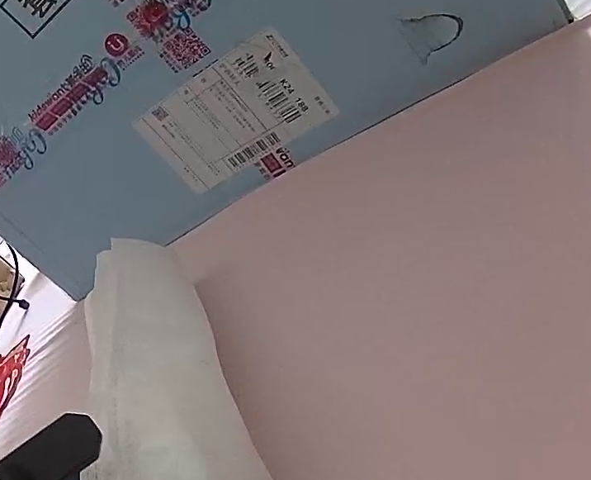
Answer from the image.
Prompt: Estimate the distance between the camera and the spot at pixel (558, 70). Use m. Just the number.
Response: 0.321

Prompt: For this image, determine the depth of the spot at pixel (32, 144). Use m. Just the number.
Response: 0.451

Prompt: Taking the spot at pixel (563, 81) as the closer one, how much farther is the spot at pixel (98, 106)? Use m. Just the number.
Response: 0.119

Prompt: How far apart, point to point, are the spot at pixel (375, 321) and the spot at pixel (89, 26)? Use m. Just the number.
Response: 0.283

Prompt: What is the depth value of the spot at pixel (375, 321)? Use m. Just the number.
Response: 0.261

